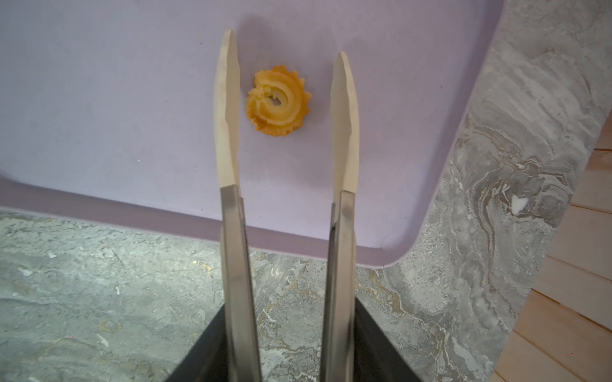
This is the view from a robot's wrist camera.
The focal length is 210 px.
the yellow swirl cookie width: 3.9 centimetres.
point-to-point distance the lilac tray @ column 107, row 73–the yellow swirl cookie @ column 279, row 84: 9.9 centimetres.
